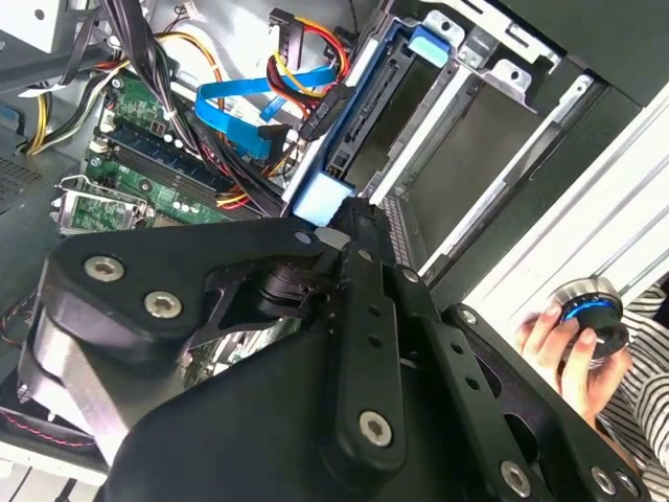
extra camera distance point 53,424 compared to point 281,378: 23.4 cm
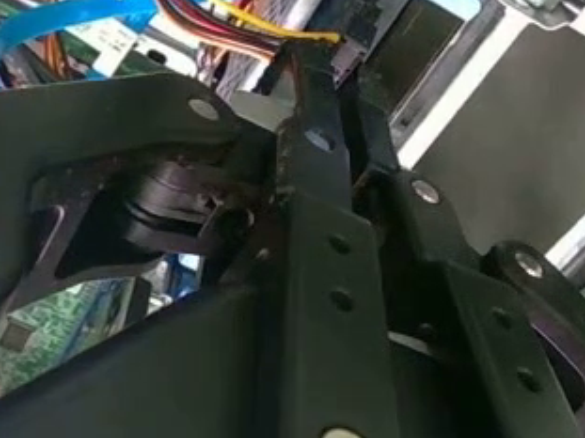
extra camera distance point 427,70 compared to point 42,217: 7.1 cm
